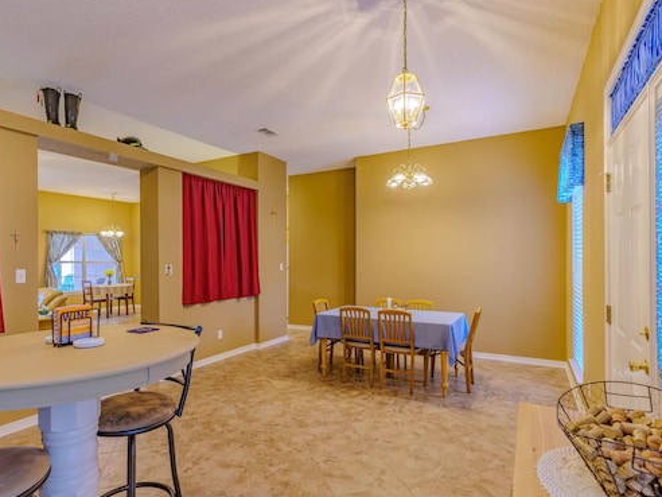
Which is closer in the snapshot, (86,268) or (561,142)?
(561,142)

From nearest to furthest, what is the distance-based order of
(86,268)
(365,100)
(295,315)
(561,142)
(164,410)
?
(164,410)
(365,100)
(561,142)
(295,315)
(86,268)

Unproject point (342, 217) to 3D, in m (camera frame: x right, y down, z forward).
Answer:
(0.18, -0.54, 6.89)

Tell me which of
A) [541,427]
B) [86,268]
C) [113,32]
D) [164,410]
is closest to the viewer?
[541,427]

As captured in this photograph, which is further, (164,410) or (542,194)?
(542,194)

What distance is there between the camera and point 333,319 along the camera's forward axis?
14.4ft

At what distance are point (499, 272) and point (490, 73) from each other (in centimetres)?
270

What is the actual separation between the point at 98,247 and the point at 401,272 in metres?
8.11

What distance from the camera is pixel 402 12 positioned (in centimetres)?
262

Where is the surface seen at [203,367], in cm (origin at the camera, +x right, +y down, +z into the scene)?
(-162, 150, 481)

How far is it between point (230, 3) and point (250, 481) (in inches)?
117

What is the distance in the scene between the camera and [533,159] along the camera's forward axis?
5109mm

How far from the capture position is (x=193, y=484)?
229 cm

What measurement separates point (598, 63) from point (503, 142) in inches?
102

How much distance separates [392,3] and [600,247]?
6.73ft

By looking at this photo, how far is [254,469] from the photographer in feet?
8.13

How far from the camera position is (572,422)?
902 mm

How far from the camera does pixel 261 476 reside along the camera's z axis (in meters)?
2.40

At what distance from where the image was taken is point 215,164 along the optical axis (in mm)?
6277

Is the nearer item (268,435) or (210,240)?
(268,435)

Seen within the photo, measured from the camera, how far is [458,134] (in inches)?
204

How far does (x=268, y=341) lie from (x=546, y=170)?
178 inches

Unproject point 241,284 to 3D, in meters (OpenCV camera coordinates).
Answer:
(-1.30, 0.52, 5.53)
